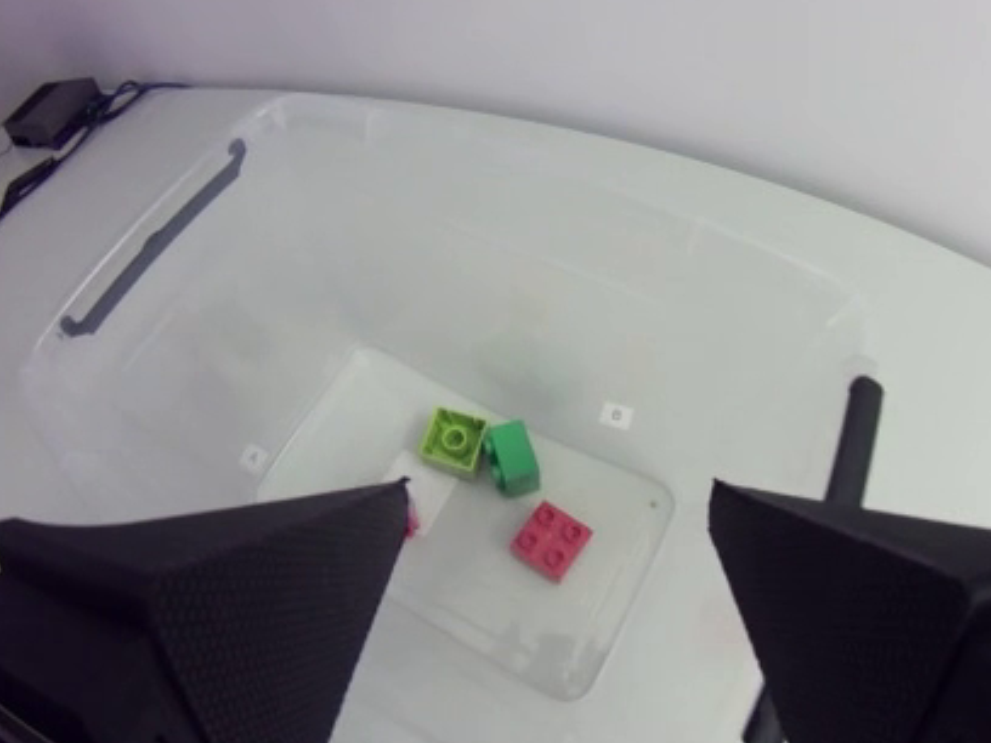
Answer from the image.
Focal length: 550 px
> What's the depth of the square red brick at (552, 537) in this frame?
About 10.8 in from the camera.
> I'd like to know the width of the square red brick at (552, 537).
Maybe 1.2 in.
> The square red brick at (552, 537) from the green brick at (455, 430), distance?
Close to 3.1 in.
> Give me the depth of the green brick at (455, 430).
It's about 11.8 in away.
